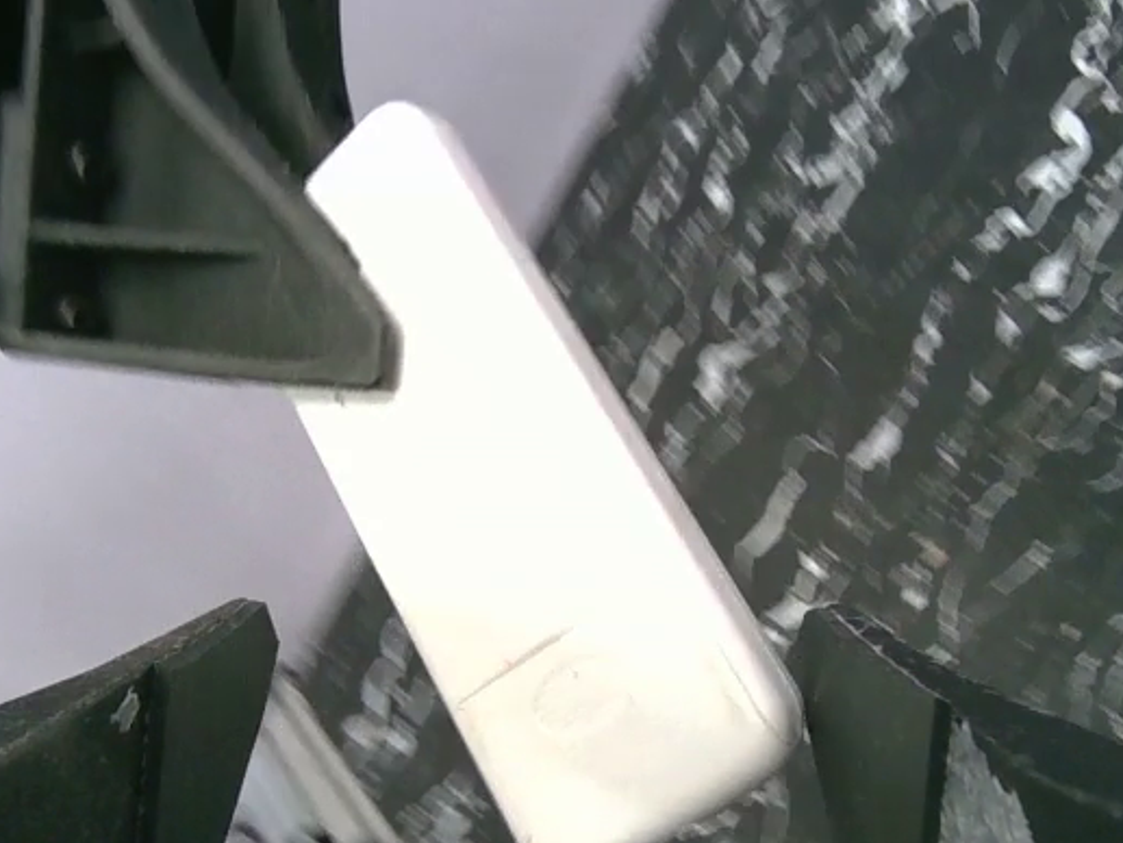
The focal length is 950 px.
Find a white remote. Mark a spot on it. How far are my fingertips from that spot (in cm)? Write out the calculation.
Where the fingertips would meet: pixel (529, 623), depth ≈ 14.9 cm
White remote: pixel (600, 659), depth ≈ 14.6 cm
Ahead = object depth − fingertip depth = 14.6 − 14.9 = -0.3 cm
Right of the fingertips ≈ 1.1 cm
Down from the fingertips ≈ 0.5 cm
Total distance = √(ahead² + right² + down²) = √((-0.3)² + 1.1² + 0.5²) = 1.2 cm
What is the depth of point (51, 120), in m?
0.177
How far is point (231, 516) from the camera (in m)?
0.721
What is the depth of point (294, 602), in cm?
77.7
